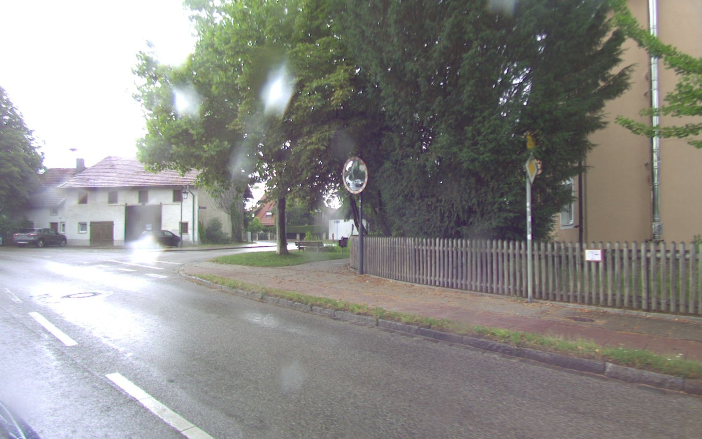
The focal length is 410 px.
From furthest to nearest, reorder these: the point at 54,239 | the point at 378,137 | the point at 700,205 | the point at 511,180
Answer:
the point at 54,239 > the point at 700,205 > the point at 378,137 > the point at 511,180

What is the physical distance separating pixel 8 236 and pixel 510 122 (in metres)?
42.1

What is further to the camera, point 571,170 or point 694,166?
point 694,166

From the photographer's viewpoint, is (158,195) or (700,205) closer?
(700,205)

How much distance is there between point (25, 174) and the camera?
118 feet

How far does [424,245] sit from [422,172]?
157 centimetres

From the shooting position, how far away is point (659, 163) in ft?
36.4

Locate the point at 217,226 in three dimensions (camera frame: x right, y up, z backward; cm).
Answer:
(-1229, -66, -3725)

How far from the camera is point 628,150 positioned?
11491mm

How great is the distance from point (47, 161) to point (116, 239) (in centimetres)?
1142

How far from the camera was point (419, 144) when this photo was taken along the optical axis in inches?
334

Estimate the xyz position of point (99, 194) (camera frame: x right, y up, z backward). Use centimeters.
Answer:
(-2297, 224, -3664)

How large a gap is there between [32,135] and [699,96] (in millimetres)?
49242

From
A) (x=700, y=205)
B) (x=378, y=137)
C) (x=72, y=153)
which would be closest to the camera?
(x=378, y=137)

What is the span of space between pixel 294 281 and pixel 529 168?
602cm

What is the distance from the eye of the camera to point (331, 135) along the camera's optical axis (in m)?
9.61

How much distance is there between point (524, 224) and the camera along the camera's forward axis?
26.4 ft

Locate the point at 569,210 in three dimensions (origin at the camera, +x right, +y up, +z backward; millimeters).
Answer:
(4174, 167, -7897)

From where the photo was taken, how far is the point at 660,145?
11218mm

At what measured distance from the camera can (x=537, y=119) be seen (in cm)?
724

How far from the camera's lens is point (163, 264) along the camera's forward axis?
1760 cm

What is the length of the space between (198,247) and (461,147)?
28880 millimetres

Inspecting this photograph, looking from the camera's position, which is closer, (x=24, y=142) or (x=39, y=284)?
(x=39, y=284)
